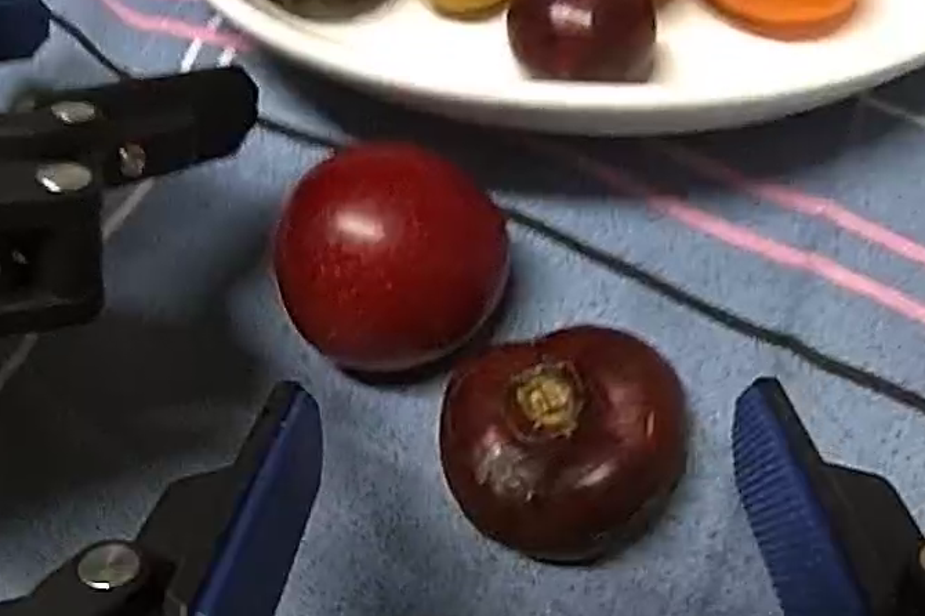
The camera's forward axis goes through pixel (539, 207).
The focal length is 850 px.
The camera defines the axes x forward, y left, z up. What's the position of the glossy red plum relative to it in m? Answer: (0.138, 0.023, -0.012)
